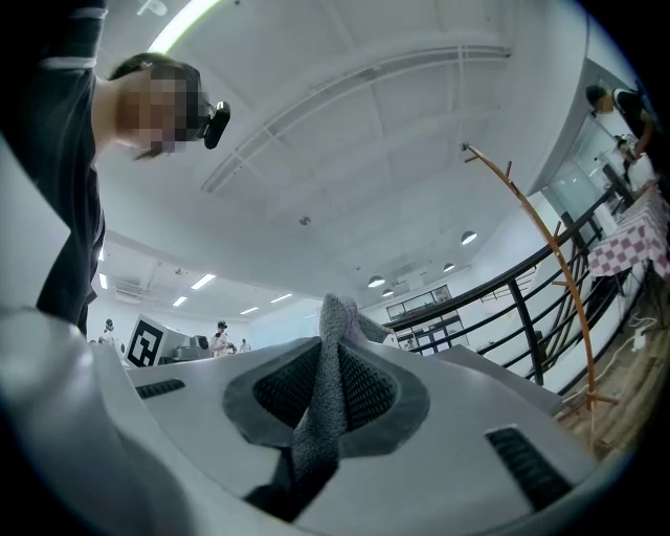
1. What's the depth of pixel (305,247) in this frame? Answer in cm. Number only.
433.2
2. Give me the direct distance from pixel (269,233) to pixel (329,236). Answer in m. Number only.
1.737
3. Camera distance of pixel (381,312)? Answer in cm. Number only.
707.5
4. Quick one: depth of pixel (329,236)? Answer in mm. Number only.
4435
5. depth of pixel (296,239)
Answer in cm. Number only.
410.6
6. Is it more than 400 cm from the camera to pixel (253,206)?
No
